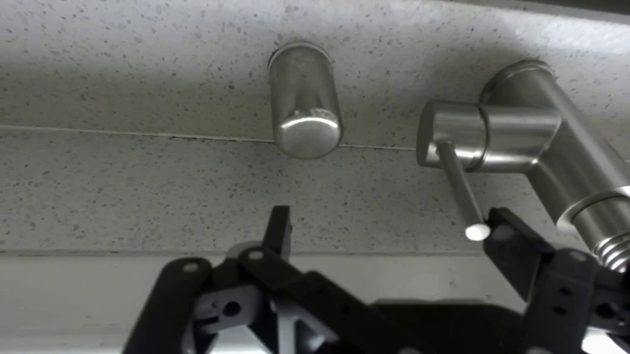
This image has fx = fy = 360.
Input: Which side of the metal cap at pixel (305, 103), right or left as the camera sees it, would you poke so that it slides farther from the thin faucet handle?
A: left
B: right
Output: B
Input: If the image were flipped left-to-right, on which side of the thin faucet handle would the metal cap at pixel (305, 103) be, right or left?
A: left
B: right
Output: B
